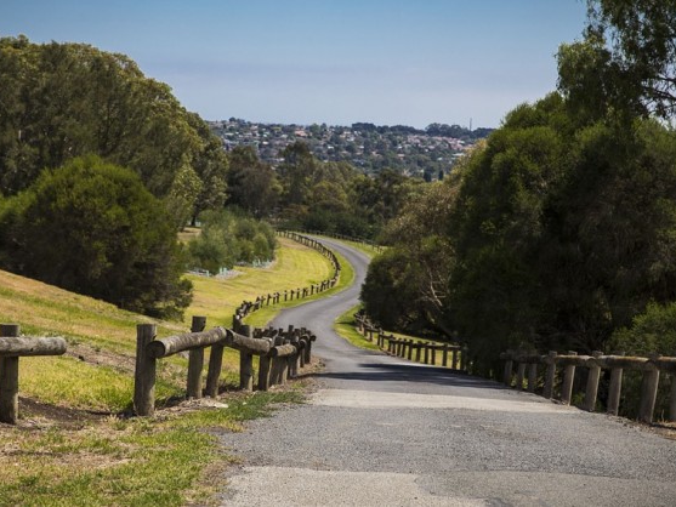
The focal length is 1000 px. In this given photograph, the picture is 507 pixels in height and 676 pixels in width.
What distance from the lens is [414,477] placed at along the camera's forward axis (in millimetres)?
8472

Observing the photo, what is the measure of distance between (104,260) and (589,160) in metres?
27.8

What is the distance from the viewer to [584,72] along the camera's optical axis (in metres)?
27.9

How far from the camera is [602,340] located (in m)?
35.5

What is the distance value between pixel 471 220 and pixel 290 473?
3255 cm

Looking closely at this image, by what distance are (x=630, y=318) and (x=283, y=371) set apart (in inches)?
611

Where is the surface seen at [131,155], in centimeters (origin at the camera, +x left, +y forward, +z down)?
(1428, 6904, -676)

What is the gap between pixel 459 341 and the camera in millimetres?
42359

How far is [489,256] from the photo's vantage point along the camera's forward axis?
37213 millimetres

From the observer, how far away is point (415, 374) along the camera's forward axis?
36.3 meters

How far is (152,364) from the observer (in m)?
12.7

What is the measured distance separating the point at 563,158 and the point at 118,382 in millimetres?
22965

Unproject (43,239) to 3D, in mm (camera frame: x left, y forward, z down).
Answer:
(15782, 53280, -746)

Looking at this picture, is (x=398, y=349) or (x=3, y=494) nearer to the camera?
(x=3, y=494)

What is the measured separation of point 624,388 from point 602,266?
17.7 feet

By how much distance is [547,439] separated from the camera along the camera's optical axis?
11.7 metres

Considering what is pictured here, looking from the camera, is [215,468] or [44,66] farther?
[44,66]

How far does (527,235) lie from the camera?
3549cm

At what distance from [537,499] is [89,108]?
63792 millimetres

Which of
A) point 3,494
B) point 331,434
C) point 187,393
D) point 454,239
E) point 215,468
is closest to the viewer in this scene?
point 3,494

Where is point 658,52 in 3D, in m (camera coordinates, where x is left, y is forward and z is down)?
(-8.12, 25.62, -5.09)

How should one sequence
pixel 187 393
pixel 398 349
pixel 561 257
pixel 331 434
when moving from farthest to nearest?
pixel 398 349 → pixel 561 257 → pixel 187 393 → pixel 331 434

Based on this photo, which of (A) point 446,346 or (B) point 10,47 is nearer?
(A) point 446,346
